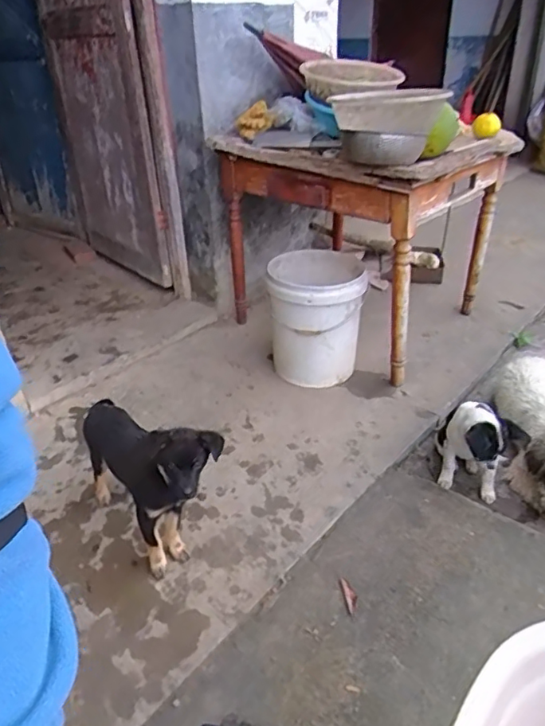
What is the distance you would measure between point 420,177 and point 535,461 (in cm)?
79.5

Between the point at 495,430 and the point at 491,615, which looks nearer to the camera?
the point at 491,615

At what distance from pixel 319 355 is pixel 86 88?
156.0cm

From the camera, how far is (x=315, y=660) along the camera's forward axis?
1.07m

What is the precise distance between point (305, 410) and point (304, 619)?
71.0 centimetres

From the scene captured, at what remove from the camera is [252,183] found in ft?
6.09

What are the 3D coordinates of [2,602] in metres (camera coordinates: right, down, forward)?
(-0.128, 0.114, 0.262)

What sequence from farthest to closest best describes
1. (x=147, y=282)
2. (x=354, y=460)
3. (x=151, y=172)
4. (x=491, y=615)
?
(x=147, y=282)
(x=151, y=172)
(x=354, y=460)
(x=491, y=615)

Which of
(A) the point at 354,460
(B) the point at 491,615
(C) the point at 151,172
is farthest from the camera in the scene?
(C) the point at 151,172

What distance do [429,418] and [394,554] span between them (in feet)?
1.86

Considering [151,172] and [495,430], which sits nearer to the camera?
[495,430]

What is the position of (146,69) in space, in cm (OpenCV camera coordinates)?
(-44.6, -103.6, 194.8)

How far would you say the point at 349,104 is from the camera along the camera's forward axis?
4.804ft

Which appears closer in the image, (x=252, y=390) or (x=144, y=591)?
(x=144, y=591)

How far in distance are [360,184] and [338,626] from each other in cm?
114.7

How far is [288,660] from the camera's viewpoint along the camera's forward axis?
107.5 centimetres

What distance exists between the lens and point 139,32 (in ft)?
6.22

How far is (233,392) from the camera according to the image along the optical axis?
1852 millimetres

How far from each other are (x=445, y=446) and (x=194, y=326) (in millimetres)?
1134

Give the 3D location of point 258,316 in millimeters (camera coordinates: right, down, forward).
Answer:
(-56, -186, 2198)

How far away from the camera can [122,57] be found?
2.00 metres

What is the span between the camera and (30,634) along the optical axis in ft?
0.92

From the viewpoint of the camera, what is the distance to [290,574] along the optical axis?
1.25m
